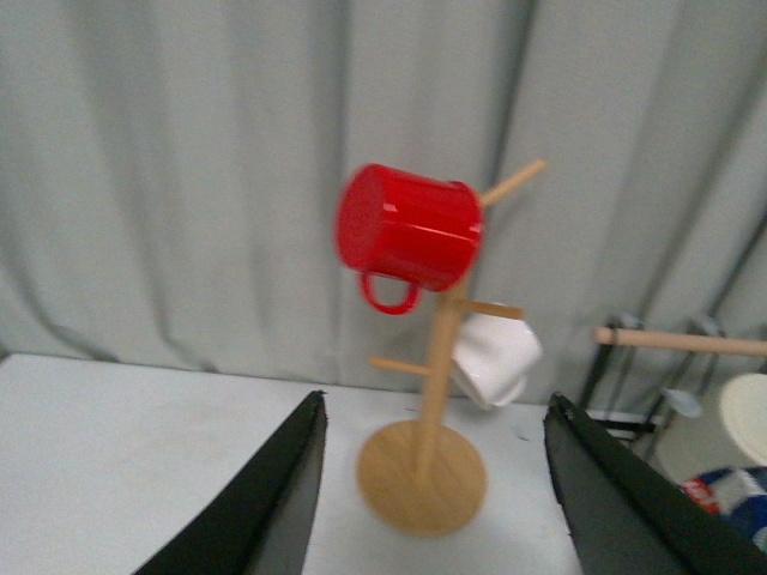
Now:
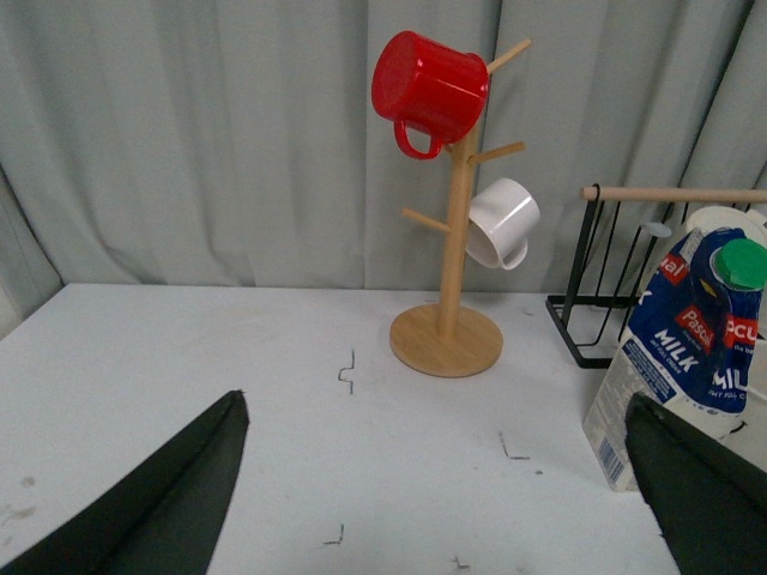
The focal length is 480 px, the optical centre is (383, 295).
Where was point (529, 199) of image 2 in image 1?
[527, 336]
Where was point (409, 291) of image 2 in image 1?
[389, 394]
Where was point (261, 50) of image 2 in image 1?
[218, 141]
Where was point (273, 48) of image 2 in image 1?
[232, 139]
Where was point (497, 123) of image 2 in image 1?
[499, 239]
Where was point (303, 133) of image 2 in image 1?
[268, 231]
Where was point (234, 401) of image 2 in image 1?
on the gripper
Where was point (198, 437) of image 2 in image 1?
on the gripper
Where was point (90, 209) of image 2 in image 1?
[30, 285]
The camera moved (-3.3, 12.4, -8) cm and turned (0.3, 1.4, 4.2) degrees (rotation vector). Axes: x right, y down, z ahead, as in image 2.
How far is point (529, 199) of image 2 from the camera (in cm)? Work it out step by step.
In image 1: (527, 336)
Lens distortion: small
Corrected for the turn = (527, 336) rotated by (-0.3, -1.4, -4.2) degrees = (517, 328)
Shift in y = 328 - 199 = 129 px
Pixels from centre = 328 - 295 = 33 px
Depth = (focal length * move down - pixels from centre * move ahead) / shift = (480 * 12.4 - 33 * (-8)) / 129 = (5952 - (-264)) / 129 = 6216 / 129 = 48.2 cm
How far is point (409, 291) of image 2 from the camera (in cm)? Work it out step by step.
In image 1: (389, 394)
Lens distortion: small
Corrected for the turn = (389, 394) rotated by (-0.3, -1.4, -4.2) degrees = (385, 396)
Shift in y = 396 - 291 = 105 px
Pixels from centre = 396 - 295 = 101 px
Depth = (focal length * move down - pixels from centre * move ahead) / shift = (480 * 12.4 - 101 * (-8)) / 105 = (5952 - (-808)) / 105 = 6760 / 105 = 64.4 cm
